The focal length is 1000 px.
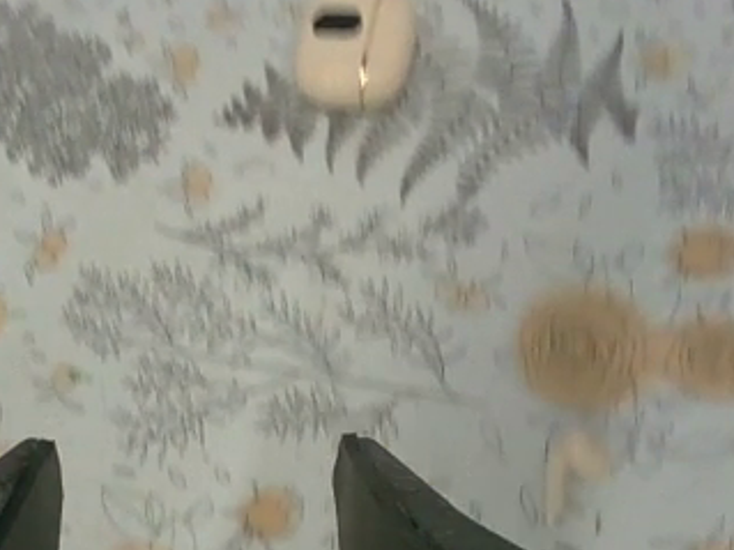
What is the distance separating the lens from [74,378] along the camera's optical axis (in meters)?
0.348

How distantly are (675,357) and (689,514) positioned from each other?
2.06 inches

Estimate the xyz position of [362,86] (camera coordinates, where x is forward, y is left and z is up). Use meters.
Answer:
(0.379, 0.004, 0.069)

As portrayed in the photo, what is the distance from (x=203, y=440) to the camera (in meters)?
0.336

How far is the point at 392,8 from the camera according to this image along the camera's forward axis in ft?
1.270

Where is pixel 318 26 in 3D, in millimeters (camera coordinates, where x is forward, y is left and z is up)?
(388, 20, 94)

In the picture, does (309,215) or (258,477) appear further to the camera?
(309,215)

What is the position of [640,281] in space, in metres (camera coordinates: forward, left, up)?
(0.359, -0.091, -0.003)

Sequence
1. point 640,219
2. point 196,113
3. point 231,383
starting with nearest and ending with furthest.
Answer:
point 231,383
point 640,219
point 196,113

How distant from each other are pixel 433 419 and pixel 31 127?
203mm

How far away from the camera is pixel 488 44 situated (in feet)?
1.336

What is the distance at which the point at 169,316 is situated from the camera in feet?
1.174

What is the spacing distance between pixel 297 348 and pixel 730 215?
15.6cm

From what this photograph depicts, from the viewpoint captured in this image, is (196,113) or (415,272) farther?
(196,113)

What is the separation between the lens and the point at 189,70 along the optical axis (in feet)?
1.339

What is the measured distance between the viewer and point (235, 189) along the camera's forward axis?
38.2 centimetres

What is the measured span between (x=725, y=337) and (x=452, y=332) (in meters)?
0.088

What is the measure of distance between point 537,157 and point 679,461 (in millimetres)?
120

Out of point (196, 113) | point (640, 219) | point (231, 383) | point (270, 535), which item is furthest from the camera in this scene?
point (196, 113)

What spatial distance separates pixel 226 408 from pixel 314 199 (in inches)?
3.46

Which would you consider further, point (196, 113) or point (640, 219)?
point (196, 113)

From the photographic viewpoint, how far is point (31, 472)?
4.83 inches

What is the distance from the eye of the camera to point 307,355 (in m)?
0.350
